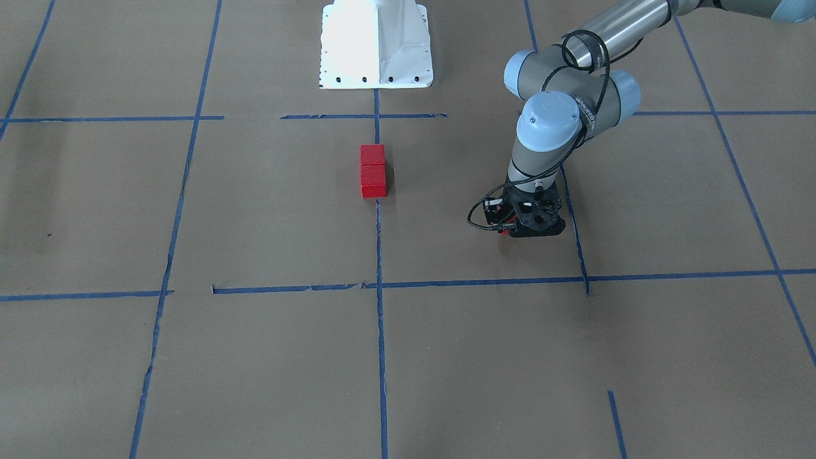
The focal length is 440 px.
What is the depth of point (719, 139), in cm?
101.3
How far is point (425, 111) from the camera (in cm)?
100.9
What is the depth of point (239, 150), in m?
0.947
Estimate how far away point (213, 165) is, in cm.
92.5
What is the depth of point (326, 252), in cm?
85.7
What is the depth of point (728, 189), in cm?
95.9
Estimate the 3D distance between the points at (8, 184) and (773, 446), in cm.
150.3
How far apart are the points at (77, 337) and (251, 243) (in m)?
0.333
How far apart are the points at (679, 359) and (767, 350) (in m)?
0.171
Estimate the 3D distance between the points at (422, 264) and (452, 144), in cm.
29.4
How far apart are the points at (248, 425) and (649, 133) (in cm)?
102.4
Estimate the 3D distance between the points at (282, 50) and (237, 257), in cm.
53.8
